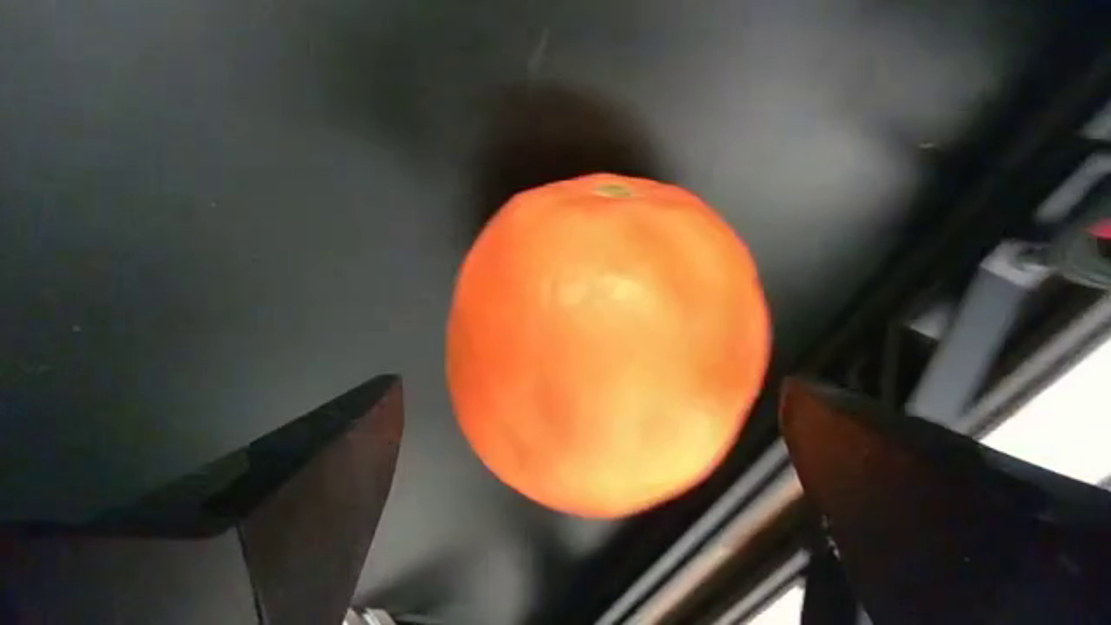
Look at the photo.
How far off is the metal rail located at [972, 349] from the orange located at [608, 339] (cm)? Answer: 13.4
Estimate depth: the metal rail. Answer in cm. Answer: 16.8
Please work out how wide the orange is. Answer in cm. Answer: 6.8
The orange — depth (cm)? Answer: 10.3
